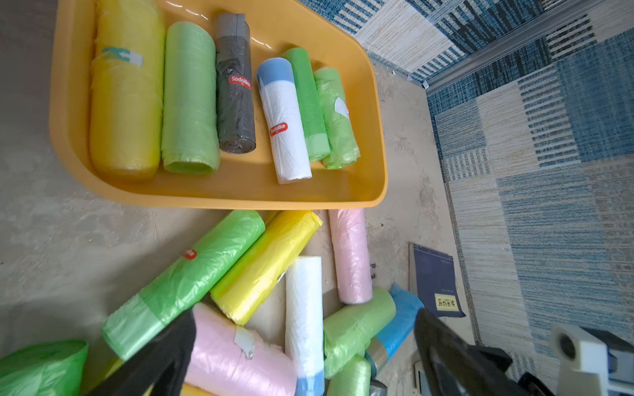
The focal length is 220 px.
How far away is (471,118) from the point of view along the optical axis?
0.605 m

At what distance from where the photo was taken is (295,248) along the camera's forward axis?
24.8cm

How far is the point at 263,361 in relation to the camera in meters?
0.206

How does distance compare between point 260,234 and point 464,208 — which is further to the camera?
point 464,208

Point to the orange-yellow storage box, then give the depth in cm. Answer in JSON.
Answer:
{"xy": [240, 201], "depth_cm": 19.2}

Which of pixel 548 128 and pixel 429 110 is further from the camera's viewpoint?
pixel 429 110

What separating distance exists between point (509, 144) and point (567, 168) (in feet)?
0.367

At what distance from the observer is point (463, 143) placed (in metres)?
0.623

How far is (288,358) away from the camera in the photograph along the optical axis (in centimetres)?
23.8

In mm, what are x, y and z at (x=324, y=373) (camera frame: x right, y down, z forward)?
(22, 198, 258)

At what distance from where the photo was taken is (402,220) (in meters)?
0.464

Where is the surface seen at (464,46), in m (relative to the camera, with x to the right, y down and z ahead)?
(0.390, -0.336, 0.542)

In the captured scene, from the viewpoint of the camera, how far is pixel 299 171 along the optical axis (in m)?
0.269

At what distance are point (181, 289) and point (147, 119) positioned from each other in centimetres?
13.6

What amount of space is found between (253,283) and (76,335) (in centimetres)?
13.7

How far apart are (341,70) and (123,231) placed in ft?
1.195

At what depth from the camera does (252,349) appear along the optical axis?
20.4 cm

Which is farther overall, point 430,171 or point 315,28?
point 430,171
